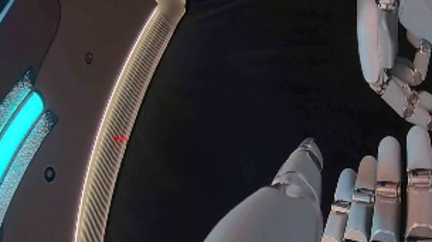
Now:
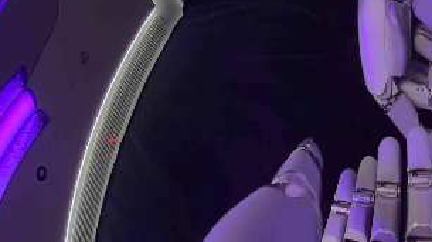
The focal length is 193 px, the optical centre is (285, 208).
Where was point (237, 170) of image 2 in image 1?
[244, 163]
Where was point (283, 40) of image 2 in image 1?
[287, 33]
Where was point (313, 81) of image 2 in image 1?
[318, 73]
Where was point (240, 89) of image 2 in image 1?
[245, 83]
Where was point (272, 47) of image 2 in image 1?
[276, 40]
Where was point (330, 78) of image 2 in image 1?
[335, 69]
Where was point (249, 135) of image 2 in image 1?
[256, 127]
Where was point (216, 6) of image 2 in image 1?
[218, 2]
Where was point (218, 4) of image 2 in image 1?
[221, 0]
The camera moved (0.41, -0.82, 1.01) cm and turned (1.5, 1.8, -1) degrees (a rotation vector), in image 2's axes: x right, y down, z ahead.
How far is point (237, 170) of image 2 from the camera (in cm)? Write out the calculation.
In image 1: (244, 163)
Lens distortion: too large to triangulate
Estimated depth ≈ 68.0 cm
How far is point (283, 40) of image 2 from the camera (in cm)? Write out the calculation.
In image 1: (287, 33)
Lens distortion: too large to triangulate
Estimated depth ≈ 75.5 cm
